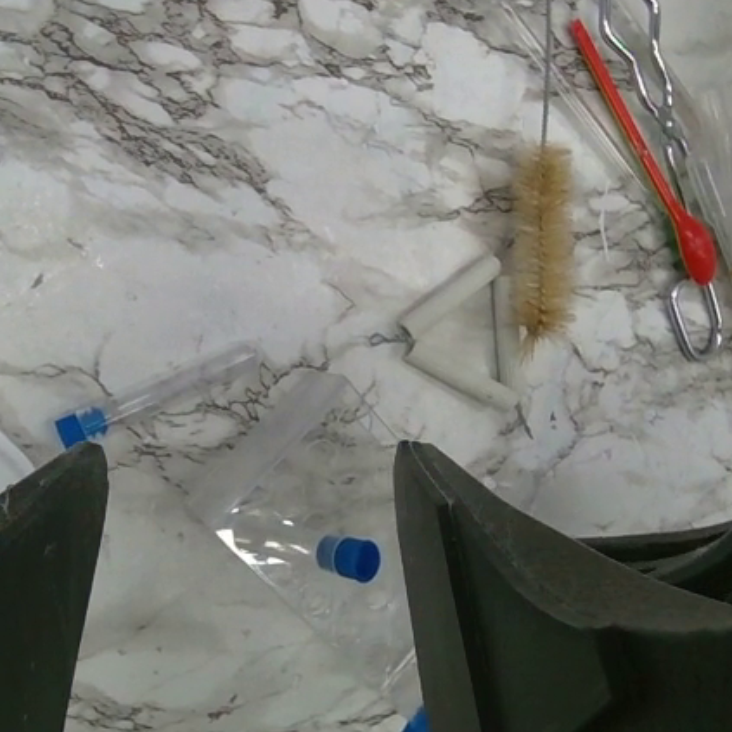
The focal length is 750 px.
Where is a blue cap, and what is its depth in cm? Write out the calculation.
Pixel: (346, 554)
Edges: (319, 545), (379, 566)
Apparent span = √((379 − 319)² + (566 − 545)²) = 64 px
Actual span ≈ 2.1 cm
Depth = focal length × actual span / apparent span = 750 × 2.1 / 64 = 24.6 cm
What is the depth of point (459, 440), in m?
0.342
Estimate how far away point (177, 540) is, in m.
0.299
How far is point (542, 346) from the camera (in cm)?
35.6
